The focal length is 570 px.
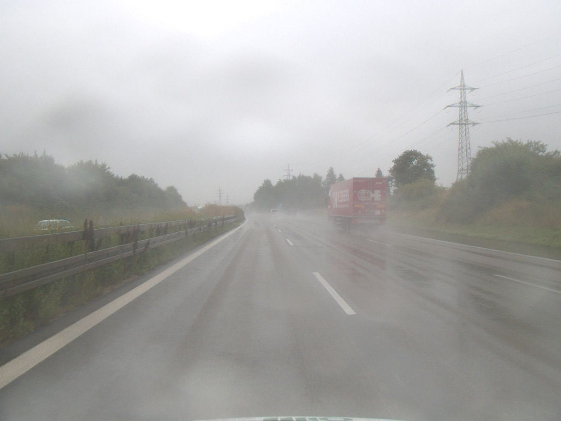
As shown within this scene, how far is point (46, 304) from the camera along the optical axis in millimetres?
8206

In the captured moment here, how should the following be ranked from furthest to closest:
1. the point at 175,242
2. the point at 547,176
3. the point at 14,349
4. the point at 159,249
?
the point at 547,176 → the point at 175,242 → the point at 159,249 → the point at 14,349

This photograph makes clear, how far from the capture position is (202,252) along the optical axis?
2190 cm

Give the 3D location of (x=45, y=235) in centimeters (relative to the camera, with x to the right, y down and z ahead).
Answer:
(-406, 42, 975)

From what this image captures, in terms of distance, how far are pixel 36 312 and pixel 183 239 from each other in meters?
15.3

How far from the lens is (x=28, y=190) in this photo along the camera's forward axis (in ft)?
236

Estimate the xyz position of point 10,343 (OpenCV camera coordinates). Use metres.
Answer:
(-3.19, 1.50, 6.69)

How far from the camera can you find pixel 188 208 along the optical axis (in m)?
35.7

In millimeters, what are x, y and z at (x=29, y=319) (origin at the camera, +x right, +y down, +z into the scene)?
(-3547, 1462, 8001)

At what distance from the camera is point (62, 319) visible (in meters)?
8.24

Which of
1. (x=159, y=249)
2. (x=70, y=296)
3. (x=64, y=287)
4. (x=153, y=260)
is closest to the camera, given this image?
(x=64, y=287)

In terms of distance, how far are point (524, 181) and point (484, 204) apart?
3.66m

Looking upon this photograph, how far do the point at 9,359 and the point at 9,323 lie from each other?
929mm

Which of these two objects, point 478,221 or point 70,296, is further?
point 478,221

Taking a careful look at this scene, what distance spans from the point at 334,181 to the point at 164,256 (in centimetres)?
2693

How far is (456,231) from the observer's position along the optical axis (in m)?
40.6

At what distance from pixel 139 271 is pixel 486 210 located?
37264mm

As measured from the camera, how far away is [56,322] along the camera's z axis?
8049 millimetres

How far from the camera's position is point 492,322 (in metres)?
7.87

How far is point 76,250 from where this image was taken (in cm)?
1074

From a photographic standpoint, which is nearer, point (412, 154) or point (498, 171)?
point (412, 154)

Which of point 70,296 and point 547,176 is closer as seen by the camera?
point 70,296

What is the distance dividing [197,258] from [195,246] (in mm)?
5507
